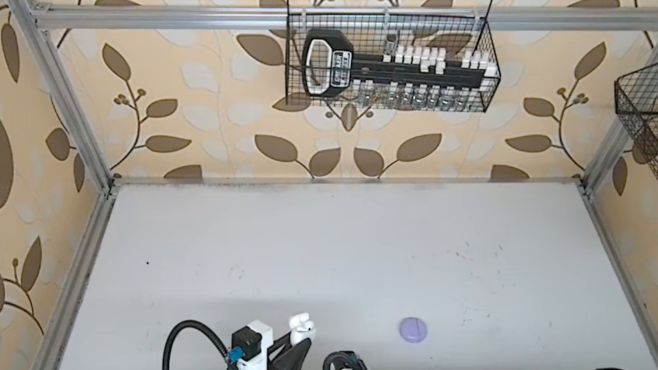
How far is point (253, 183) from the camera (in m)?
1.23
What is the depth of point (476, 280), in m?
1.05
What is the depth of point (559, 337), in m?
0.96
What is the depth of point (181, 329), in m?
0.68
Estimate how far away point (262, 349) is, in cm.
64.5
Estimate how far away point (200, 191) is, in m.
1.22
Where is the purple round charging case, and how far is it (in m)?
(414, 330), 0.964 m
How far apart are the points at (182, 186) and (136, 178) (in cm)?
13.7
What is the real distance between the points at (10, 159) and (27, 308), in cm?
28.0
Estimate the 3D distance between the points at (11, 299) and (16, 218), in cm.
14.8
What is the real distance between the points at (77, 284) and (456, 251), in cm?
81.3
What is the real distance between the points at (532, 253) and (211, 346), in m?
0.75
